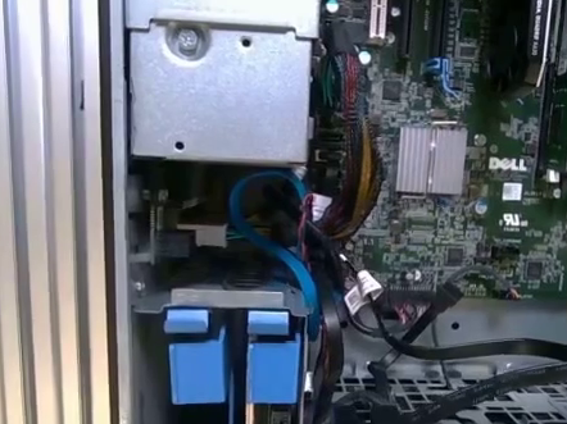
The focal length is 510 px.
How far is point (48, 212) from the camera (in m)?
0.337
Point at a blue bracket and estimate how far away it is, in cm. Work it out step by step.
Location: (275, 343)
Edges: (274, 404), (275, 310)
Size in pixels = √((275 − 274)² + (404 − 310)²) = 94 px
True size ≈ 4.0 cm
Distance from the camera = focal length × true size / size in pixels = 510 × 4.0 / 94 = 21.7 cm
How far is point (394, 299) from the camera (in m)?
0.342
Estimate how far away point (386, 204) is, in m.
0.333
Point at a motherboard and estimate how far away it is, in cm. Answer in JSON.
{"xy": [545, 100], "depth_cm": 32.4}
